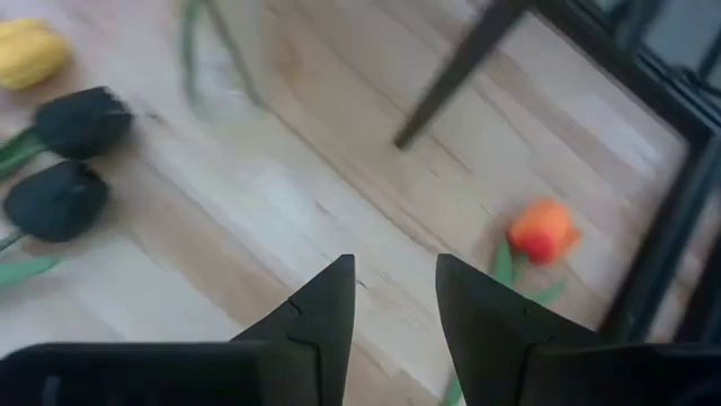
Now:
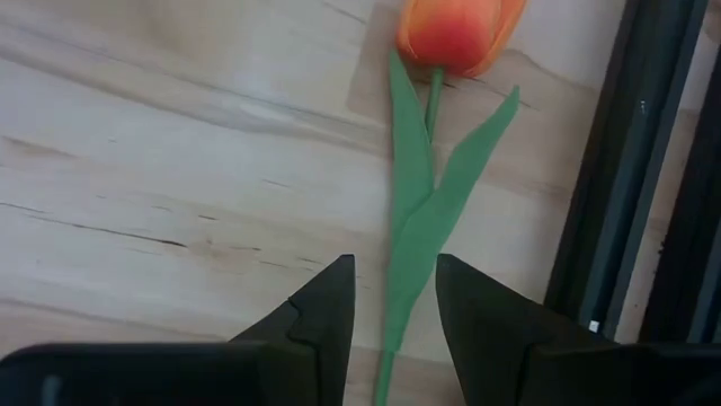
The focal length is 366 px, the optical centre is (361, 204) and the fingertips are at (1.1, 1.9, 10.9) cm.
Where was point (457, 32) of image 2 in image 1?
[542, 241]
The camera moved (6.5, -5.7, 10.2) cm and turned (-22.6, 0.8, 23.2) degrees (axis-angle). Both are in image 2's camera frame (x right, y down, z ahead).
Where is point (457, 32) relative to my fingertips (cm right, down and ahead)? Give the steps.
In image 1: (542, 241)
Lens distortion: small
Without the rotation = (542, 241) rotated by (22.6, -0.8, -23.2) degrees = (519, 16)
Disparity in x = 519 - 457 = 62 px
Pixels from centre = 519 - 361 = 158 px
Depth = (focal length * move right - pixels from centre * move ahead) / disparity = (366 * 6.5 - 158 * 10.2) / 62 = (2379 - 1611.6) / 62 = 767.4 / 62 = 12.4 cm
Right of the camera = (x - centre x) * depth / focal length = (457 - 361) * 12.4 / 366 = 3.3 cm
Down from the camera = (y - centre y) * depth / focal length = (32 - 204) * 12.4 / 366 = -5.8 cm
From the fingertips = (right, down, depth) - fingertips = (3.3, -5.8, 12.4) - (1.1, 1.9, 10.9) = (2.2, -7.7, 1.5) cm
Between the fingers? no
